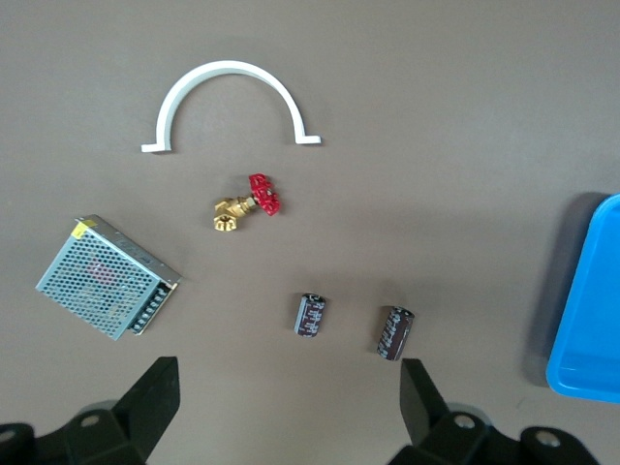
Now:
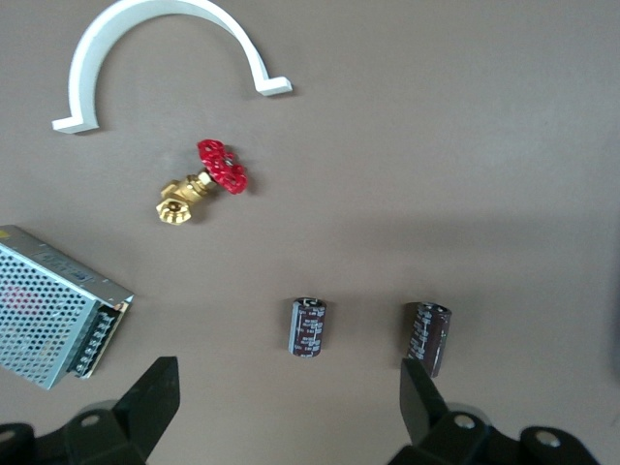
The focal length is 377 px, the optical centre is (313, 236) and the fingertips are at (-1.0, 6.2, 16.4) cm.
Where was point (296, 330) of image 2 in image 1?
[302, 317]
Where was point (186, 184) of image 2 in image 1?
[236, 203]
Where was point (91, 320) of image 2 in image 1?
[151, 293]
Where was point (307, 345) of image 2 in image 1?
[309, 328]
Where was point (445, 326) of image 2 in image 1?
[408, 326]
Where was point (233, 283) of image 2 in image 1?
[259, 277]
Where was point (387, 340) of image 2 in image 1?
[365, 330]
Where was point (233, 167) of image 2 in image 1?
[272, 195]
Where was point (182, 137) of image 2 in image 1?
[234, 165]
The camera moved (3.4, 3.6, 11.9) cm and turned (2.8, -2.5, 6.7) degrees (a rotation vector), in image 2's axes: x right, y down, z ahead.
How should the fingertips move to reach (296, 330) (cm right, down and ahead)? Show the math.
Same point in image 1: (302, 317)
Lens distortion: small
Corrected for the turn = (302, 317) rotated by (-2.8, 2.5, -6.7) degrees = (329, 336)
Disparity in x = 329 - 296 = 33 px
Pixels from centre = 329 - 313 = 16 px
Depth = (focal length × move right - pixels from centre × move ahead) / disparity = (377 × 3.4 - 16 × 11.9) / 33 = (1281.8 - 190.4) / 33 = 1091.4 / 33 = 33.1 cm
Right of the camera = (x - centre x) × depth / focal length = (296 - 313) × 33.1 / 377 = -1.5 cm
Down from the camera = (y - centre y) × depth / focal length = (330 - 236) × 33.1 / 377 = 8.3 cm
From the fingertips = (right, down, depth) - fingertips = (-1.5, 8.3, 33.1) - (-1.0, 6.2, 16.4) = (-0.5, 2.1, 16.7) cm
Would closing now pinch that exact spot? no
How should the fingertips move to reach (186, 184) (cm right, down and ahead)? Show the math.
Same point in image 1: (236, 203)
Lens distortion: small
Corrected for the turn = (236, 203) rotated by (-2.8, 2.5, -6.7) degrees = (251, 230)
Disparity in x = 251 - 186 = 65 px
Pixels from centre = 251 - 313 = -62 px
Depth = (focal length × move right - pixels from centre × move ahead) / disparity = (377 × 3.4 - (-62) × 11.9) / 65 = (1281.8 - (-737.8)) / 65 = 2019.6 / 65 = 31.1 cm
Right of the camera = (x - centre x) × depth / focal length = (186 - 313) × 31.1 / 377 = -10.5 cm
Down from the camera = (y - centre y) × depth / focal length = (184 - 236) × 31.1 / 377 = -4.3 cm
From the fingertips = (right, down, depth) - fingertips = (-10.5, -4.3, 31.1) - (-1.0, 6.2, 16.4) = (-9.5, -10.5, 14.7) cm
Would closing now pinch that exact spot? no
